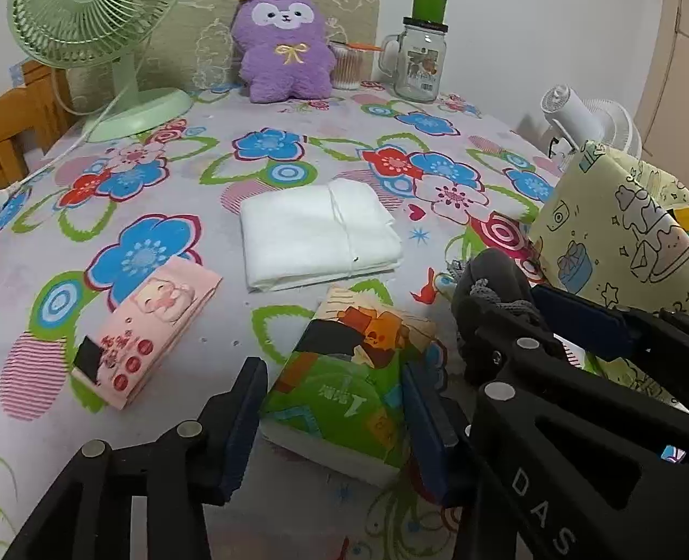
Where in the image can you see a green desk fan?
[100,8]

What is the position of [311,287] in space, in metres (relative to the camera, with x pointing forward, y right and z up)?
(0.184, -0.018, -0.004)

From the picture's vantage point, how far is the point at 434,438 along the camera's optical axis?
0.073m

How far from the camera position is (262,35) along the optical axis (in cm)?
36.0

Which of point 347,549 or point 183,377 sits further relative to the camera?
point 183,377

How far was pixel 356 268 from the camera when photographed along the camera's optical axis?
0.586 feet

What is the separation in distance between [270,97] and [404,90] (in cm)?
21.1

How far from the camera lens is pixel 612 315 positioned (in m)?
0.095

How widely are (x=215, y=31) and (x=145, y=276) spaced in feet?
1.557

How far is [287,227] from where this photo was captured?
0.599 feet

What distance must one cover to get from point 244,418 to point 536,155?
1.581ft

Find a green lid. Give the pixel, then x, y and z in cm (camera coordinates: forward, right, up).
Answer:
(429, 8), at (36.8, 13.3, 40.5)

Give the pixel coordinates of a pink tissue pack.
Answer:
[143,330]

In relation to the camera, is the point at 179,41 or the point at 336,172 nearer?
the point at 336,172

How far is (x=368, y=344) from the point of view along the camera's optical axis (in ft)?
0.420

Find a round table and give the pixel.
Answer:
[54,444]

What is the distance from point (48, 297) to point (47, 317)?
0.018 meters

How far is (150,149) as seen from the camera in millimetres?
295

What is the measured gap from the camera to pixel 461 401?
14.4cm

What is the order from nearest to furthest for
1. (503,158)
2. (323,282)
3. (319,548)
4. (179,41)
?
(319,548)
(323,282)
(503,158)
(179,41)

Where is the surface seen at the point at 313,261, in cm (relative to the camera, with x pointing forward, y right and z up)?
(17.0, -1.6, 0.9)

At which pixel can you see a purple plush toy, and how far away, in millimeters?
[285,47], 368 millimeters

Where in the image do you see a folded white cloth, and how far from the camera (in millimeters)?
(318, 237), 179 millimeters
